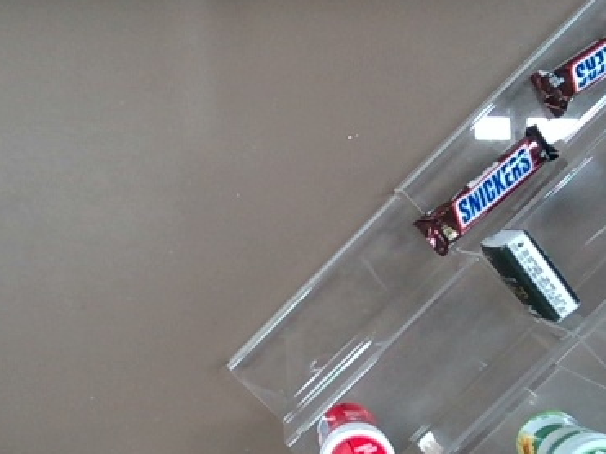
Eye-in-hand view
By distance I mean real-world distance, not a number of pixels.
| point (111, 278)–point (394, 40) distance | 35 cm |
| distance point (386, 66) to point (386, 89) | 2 cm |
| point (111, 278) range from camera | 61 cm |
| sensor-to-point (386, 89) distance | 63 cm |
| point (191, 162) depth estimate | 62 cm |
| point (386, 66) depth | 63 cm |
| viewer distance to point (138, 186) | 62 cm |
